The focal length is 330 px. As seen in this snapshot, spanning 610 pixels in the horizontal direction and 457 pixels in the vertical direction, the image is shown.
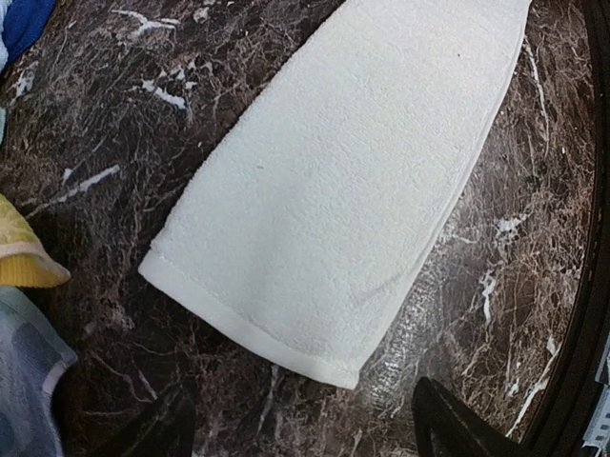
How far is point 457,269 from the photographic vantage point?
0.571ft

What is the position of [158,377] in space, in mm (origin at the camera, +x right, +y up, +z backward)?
(-78, -84, -161)

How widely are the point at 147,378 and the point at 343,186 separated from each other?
0.155 m

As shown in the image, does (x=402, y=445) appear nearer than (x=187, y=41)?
Yes

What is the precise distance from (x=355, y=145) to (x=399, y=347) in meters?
0.115

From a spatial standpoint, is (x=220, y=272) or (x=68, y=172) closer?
(x=220, y=272)

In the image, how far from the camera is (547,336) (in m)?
0.170

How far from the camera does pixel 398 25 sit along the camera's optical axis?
0.192 meters

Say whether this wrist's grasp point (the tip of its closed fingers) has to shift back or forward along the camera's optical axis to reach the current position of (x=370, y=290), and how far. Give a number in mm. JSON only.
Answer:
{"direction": "forward", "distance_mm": 70}

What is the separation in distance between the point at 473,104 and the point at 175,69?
0.196 meters

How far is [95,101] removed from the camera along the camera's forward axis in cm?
18.1

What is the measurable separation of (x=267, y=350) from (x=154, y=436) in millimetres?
90

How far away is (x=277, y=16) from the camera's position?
193 millimetres

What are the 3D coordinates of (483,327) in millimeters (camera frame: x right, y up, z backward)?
(113, -60, -170)

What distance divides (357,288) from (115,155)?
16.2 centimetres

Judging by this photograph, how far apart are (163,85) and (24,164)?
119 millimetres

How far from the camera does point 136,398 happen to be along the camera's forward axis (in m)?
0.159

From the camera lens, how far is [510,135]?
0.187 m

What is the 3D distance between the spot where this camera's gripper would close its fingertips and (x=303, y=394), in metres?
0.079

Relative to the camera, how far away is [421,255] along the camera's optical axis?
17.0 centimetres

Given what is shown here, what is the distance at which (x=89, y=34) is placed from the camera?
0.621 feet

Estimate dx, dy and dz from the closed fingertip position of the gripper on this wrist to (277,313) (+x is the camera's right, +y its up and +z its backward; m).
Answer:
(-0.012, 0.013, -0.063)

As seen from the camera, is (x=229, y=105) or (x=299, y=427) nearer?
(x=299, y=427)

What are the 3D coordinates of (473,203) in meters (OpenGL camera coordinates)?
(0.108, 0.016, -0.180)

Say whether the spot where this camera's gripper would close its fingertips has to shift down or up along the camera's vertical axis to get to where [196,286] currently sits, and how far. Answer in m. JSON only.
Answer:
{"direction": "up", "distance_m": 0.027}
